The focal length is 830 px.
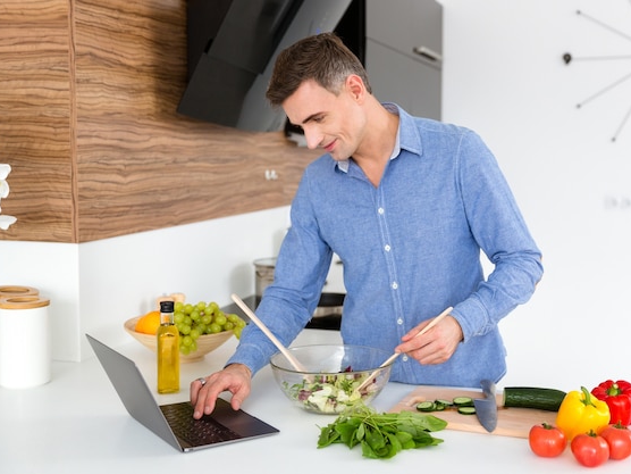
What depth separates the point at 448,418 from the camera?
57.4 inches

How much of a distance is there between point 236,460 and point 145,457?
0.50 feet

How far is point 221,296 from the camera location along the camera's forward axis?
2670 mm

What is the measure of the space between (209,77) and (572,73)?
86.1 inches

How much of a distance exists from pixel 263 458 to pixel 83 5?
1154 millimetres

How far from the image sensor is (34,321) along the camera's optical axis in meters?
1.77

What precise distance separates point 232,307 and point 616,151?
211 centimetres

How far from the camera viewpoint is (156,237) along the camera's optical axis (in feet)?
7.46

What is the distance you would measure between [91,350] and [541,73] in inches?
107

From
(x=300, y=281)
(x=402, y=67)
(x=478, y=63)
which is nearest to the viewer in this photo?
(x=300, y=281)

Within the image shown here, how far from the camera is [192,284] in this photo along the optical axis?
2472mm

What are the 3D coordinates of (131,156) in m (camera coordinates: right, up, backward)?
(-0.47, 0.21, -2.14)

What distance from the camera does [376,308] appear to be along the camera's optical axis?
1.85 metres

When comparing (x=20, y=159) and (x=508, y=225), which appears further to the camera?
(x=20, y=159)

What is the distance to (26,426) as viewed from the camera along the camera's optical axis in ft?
4.97

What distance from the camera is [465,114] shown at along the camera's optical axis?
4115 mm

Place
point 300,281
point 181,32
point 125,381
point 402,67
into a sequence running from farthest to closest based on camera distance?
point 402,67 → point 181,32 → point 300,281 → point 125,381

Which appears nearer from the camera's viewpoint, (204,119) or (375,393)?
(375,393)

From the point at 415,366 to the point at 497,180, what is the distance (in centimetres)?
43

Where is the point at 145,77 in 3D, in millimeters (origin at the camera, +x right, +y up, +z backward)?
(-443, 415, -2184)

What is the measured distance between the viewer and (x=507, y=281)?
5.30 feet

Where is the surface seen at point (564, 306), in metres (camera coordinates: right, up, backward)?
(1.18, -0.33, -3.93)

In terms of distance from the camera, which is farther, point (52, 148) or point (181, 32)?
point (181, 32)
